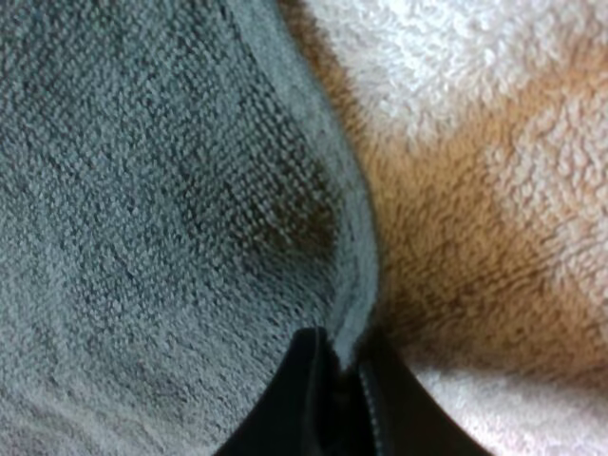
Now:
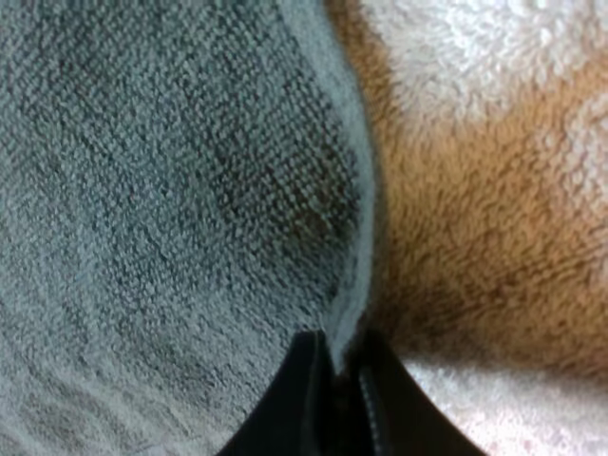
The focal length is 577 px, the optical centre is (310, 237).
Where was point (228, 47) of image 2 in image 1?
[188, 66]
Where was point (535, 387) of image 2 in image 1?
[497, 393]
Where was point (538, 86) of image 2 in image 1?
[485, 104]
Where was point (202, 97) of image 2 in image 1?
[166, 115]
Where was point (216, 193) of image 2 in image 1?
[180, 209]
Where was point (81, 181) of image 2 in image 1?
[49, 201]
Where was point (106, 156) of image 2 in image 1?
[73, 175]
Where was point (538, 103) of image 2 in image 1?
[486, 120]
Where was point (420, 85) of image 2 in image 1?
[373, 104]
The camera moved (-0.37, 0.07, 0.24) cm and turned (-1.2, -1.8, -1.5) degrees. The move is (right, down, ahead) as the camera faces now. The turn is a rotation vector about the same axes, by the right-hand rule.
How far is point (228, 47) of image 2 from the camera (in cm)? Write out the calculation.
In image 1: (188, 66)
Lens distortion: small
Without the rotation = (188, 66) rotated by (1.2, 1.8, 1.5) degrees = (211, 51)
Shift in x = 211 - 228 = -17 px
Pixels from centre = 211 - 310 = -99 px
Depth = (focal length * move right - pixels from centre * move ahead) / shift = (577 * (-0.37) - (-99) * 0.24) / (-17) = (-213.49 - (-23.76)) / (-17) = -189.73 / (-17) = 11.2 cm
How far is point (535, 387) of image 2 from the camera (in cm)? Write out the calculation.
In image 1: (497, 393)
Lens distortion: small
Without the rotation = (497, 393) rotated by (1.2, 1.8, 1.5) degrees = (512, 387)
Shift in x = 512 - 535 = -23 px
Pixels from centre = 512 - 310 = 202 px
Depth = (focal length * move right - pixels from centre * move ahead) / shift = (577 * (-0.37) - 202 * 0.24) / (-23) = (-213.49 - 48.48) / (-23) = -261.97 / (-23) = 11.4 cm
